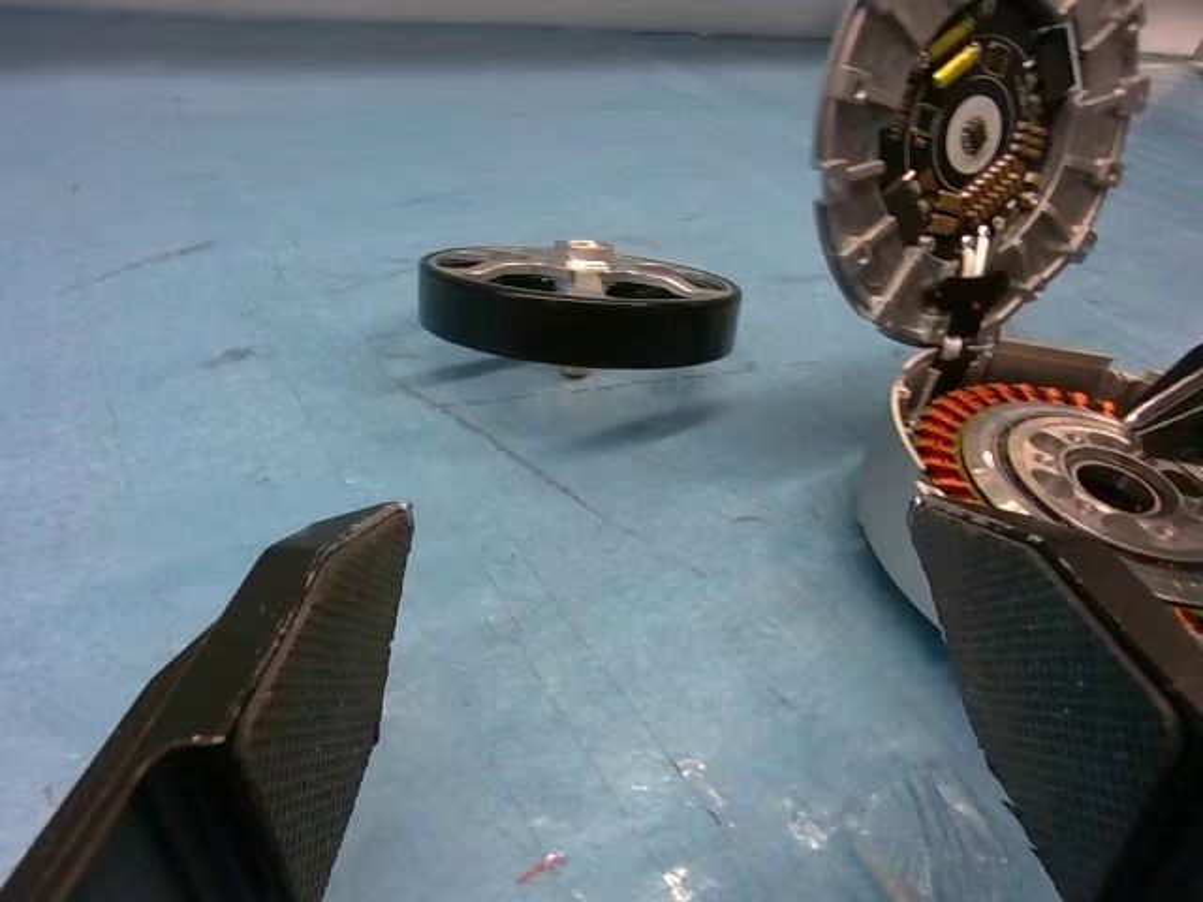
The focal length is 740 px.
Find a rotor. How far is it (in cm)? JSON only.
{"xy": [579, 307], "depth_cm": 16.7}
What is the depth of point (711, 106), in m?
0.497
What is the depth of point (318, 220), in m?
0.288
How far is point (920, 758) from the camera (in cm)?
12.9
